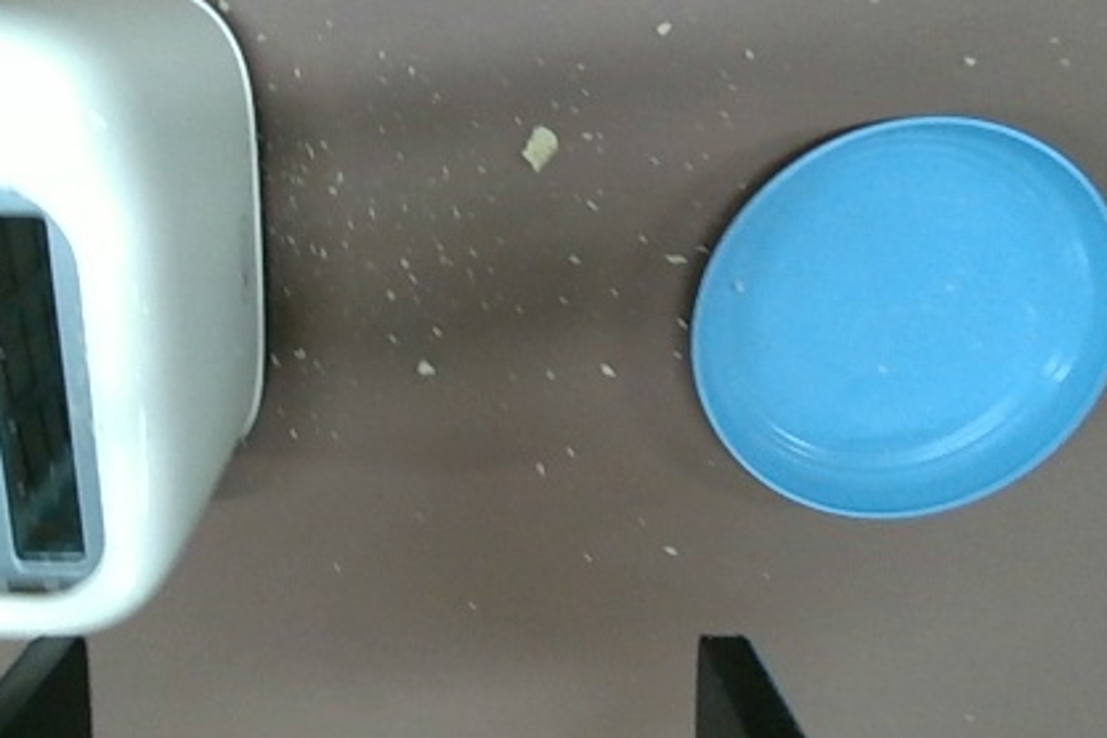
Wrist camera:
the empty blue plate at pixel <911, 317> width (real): 19.8 cm.
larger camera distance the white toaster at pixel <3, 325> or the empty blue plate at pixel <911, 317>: The empty blue plate.
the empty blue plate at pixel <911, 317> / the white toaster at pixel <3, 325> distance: 39.4 cm.
